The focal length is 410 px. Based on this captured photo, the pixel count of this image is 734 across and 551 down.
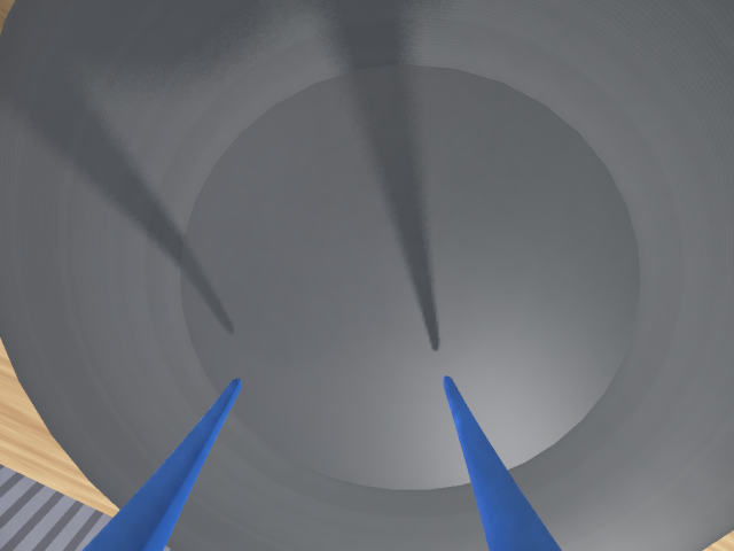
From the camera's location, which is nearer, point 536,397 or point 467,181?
point 467,181

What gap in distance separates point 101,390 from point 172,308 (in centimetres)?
3.8

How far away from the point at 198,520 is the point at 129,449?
3.8 centimetres

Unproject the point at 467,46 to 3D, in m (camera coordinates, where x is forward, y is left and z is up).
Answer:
(0.101, -0.025, 0.057)

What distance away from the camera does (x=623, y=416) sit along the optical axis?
0.131m

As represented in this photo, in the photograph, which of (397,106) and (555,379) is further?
(555,379)

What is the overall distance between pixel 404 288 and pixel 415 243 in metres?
0.015

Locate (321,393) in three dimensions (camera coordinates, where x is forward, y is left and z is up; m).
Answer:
(0.141, 0.016, -0.041)

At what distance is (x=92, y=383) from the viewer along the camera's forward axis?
13.5 centimetres

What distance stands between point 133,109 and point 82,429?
10.8 centimetres

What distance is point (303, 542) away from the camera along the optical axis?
0.154m

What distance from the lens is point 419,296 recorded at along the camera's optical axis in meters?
0.126

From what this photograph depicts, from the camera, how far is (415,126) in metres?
0.110

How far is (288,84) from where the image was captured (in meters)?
0.108

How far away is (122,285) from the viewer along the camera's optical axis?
0.418 ft

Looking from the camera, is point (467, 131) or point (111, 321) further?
point (111, 321)

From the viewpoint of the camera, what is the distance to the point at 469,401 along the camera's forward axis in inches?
5.39
